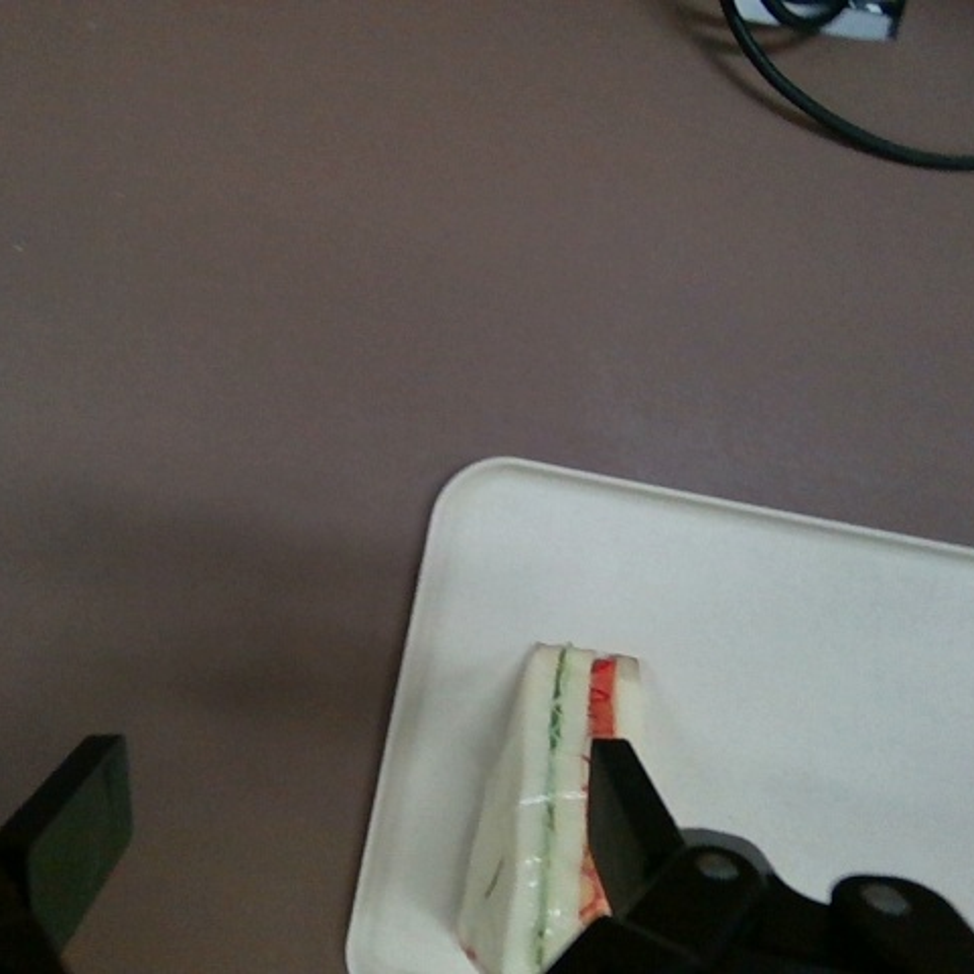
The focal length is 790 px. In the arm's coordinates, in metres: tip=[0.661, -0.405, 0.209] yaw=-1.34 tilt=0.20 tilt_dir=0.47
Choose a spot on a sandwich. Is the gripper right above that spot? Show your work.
Sandwich: at (554, 812)
Going straight down, the gripper lands at: (418, 623)
Gap right in the picture: about 0.056 m
Gap up in the picture: about -0.069 m
Picture right, in the arm's axes = (cos(yaw), sin(yaw)) = (cos(-1.34), sin(-1.34)) = (0.229, -0.973)
Picture up, in the arm's axes = (-sin(yaw), cos(yaw)) = (0.973, 0.229)
Move = gap right * picture right + gap up * picture up = 0.056 * (0.229, -0.973) + (-0.069) * (0.973, 0.229) = (-0.054, -0.070) m
Target = tip + move = (0.661, -0.405) + (-0.054, -0.070) = (0.607, -0.475) m
Length of the move = sqrt((-0.054)^2 + (-0.070)^2) = 0.088 m
Lined up (within 0.02 m)? 0.088 >= 0.02, so no
